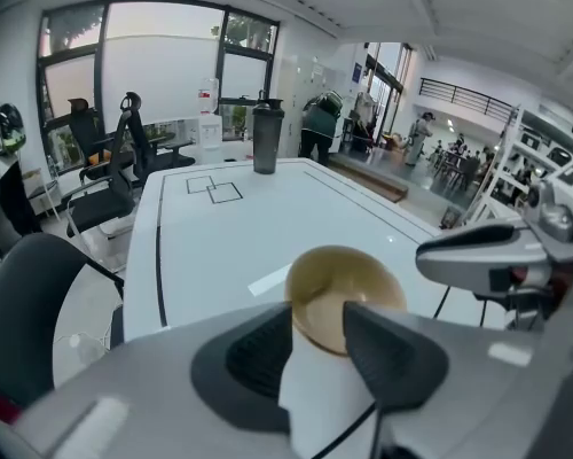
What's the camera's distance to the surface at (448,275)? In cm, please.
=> Roughly 10.0 centimeters
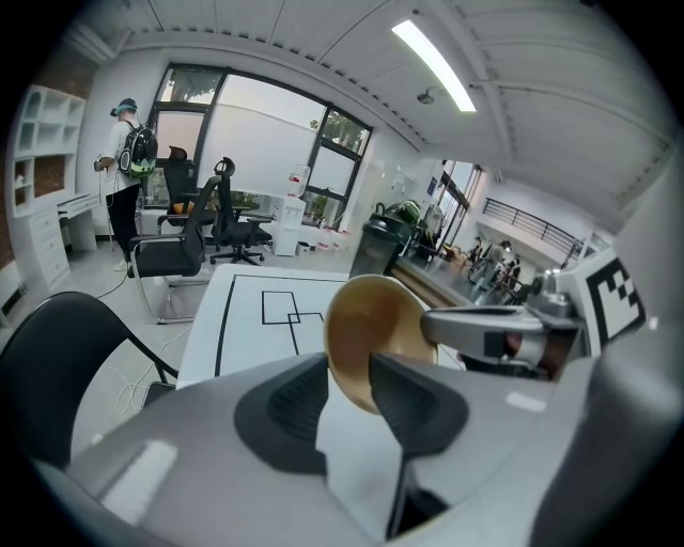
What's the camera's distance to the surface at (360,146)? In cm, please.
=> Roughly 261.5 centimeters
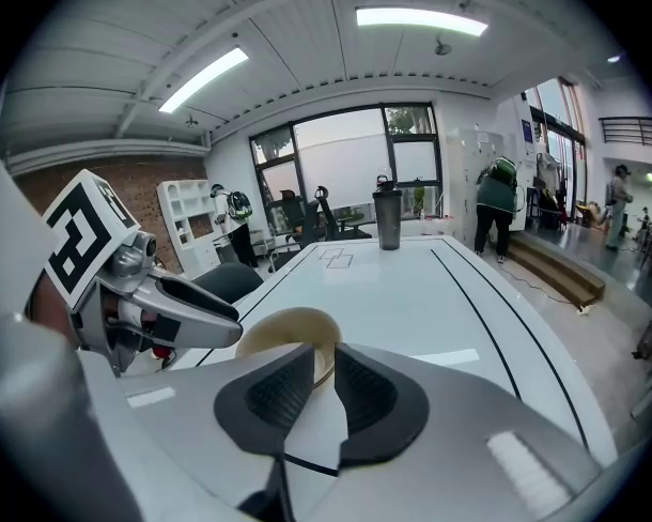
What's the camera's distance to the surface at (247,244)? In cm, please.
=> Roughly 253.8 centimeters
